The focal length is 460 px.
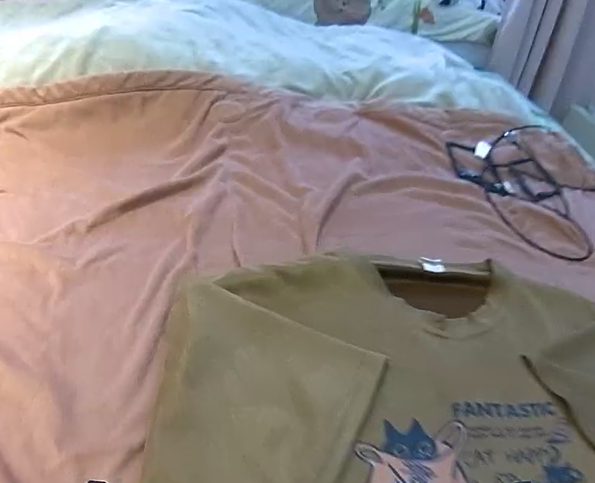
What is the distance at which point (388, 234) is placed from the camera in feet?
1.747

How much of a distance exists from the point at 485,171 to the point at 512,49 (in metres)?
0.913

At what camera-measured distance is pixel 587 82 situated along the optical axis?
1.356 meters

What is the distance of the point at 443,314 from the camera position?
1.449 feet

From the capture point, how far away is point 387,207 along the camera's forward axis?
0.575 m

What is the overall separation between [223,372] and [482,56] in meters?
1.456

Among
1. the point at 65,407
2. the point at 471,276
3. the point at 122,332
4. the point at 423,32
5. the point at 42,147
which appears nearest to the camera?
the point at 65,407

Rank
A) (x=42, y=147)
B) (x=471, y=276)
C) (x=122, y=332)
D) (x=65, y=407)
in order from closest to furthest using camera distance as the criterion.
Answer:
1. (x=65, y=407)
2. (x=122, y=332)
3. (x=471, y=276)
4. (x=42, y=147)

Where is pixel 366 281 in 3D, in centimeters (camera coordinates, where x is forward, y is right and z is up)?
(44.7, 6.7, -3.8)

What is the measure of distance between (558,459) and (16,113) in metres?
0.824

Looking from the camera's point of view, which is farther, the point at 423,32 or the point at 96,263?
the point at 423,32

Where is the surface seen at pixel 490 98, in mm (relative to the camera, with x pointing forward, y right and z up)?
(840, 375, 303)

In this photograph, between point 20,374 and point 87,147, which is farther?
point 87,147

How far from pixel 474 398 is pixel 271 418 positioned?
178 mm

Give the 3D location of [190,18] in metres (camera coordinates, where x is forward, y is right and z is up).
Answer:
(0.822, -0.204, 0.451)

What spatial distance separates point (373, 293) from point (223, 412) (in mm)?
192

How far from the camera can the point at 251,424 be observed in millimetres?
312

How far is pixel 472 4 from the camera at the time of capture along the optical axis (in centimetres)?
136.1

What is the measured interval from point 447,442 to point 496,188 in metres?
0.453

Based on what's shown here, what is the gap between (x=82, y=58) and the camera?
0.657 m

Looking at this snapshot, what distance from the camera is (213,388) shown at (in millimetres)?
330

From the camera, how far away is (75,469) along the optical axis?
0.869 feet

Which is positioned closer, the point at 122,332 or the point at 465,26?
the point at 122,332
